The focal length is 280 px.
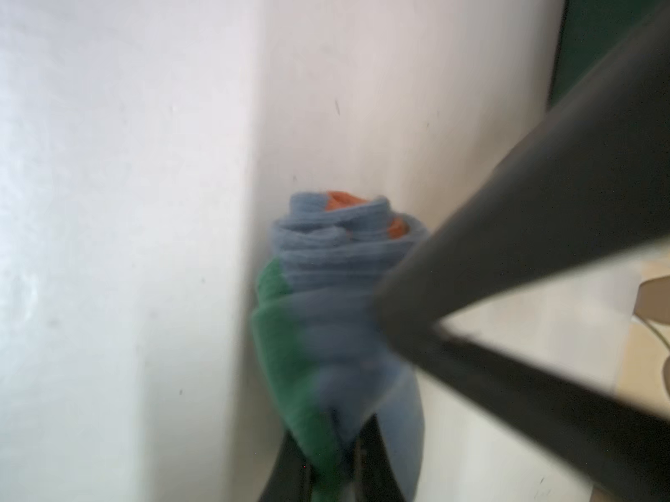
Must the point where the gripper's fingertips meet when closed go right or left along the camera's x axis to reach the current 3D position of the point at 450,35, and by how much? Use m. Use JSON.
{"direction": "right", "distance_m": 0.056}

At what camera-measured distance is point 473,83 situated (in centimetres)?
14.2

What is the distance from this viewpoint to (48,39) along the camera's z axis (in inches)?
2.43

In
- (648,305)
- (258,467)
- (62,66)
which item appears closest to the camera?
(62,66)

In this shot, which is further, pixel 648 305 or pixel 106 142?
pixel 648 305

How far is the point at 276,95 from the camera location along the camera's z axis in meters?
0.091

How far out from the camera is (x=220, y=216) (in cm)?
8.8

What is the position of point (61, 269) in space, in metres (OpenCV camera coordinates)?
(-0.070, 0.004, 0.070)

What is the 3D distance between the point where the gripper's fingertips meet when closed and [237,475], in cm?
5.0

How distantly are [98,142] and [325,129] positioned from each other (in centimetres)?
6.8

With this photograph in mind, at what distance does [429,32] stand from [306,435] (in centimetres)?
14.8

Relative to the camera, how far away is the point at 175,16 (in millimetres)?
73

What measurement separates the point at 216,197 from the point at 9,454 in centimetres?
8.1

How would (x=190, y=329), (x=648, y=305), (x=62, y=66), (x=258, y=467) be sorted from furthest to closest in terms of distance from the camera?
(x=648, y=305)
(x=258, y=467)
(x=190, y=329)
(x=62, y=66)

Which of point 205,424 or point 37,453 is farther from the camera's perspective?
point 205,424

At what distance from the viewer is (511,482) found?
0.265 metres

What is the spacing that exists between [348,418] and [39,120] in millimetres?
99

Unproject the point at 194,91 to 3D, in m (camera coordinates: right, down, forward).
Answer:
(-0.040, -0.042, 0.078)

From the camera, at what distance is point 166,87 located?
2.92 inches

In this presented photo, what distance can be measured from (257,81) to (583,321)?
376 millimetres

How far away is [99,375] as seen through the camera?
79 mm

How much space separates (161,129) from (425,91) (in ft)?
0.353

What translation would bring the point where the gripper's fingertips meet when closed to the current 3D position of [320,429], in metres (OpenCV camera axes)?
(-0.001, -0.009, -0.028)

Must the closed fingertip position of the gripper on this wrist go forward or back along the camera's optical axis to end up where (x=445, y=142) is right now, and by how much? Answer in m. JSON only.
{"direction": "forward", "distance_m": 0.043}

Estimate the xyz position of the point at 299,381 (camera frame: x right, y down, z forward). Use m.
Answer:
(-0.009, 0.030, 0.070)

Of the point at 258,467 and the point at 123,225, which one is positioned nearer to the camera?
the point at 123,225

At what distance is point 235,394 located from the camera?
104mm
